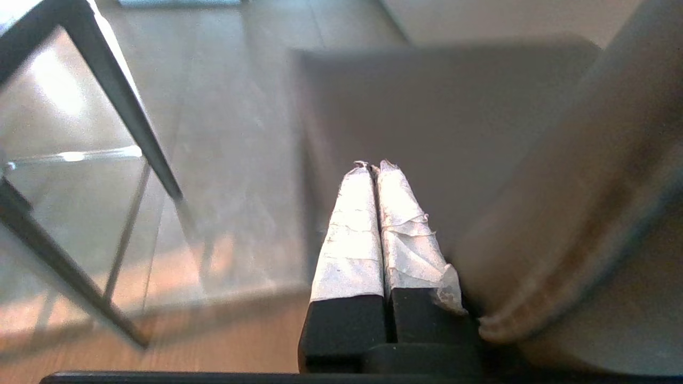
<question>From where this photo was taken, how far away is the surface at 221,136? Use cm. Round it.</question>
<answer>Approximately 107 cm.</answer>
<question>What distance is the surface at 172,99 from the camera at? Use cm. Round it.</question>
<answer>Approximately 116 cm.</answer>
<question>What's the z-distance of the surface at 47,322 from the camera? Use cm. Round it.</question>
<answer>Approximately 69 cm.</answer>
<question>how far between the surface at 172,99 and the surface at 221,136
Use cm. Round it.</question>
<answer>Approximately 26 cm.</answer>
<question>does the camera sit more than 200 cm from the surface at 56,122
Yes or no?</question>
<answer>No.</answer>
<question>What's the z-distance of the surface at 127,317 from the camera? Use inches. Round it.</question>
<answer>Approximately 28 in.</answer>
